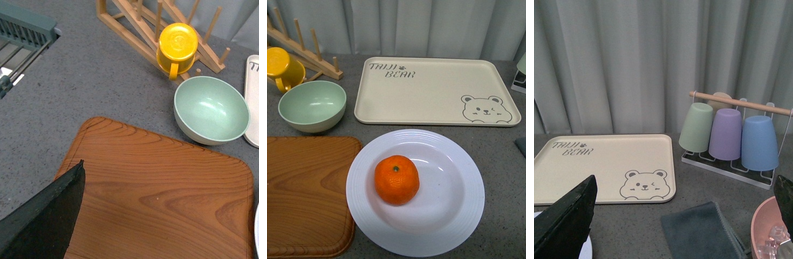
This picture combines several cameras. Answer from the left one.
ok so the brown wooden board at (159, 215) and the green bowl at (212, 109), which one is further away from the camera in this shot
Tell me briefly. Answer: Farther: the green bowl
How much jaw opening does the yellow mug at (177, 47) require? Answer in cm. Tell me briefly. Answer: 6.5 cm or so.
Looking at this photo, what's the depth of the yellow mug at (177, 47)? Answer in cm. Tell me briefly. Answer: I'd say 36.3 cm.
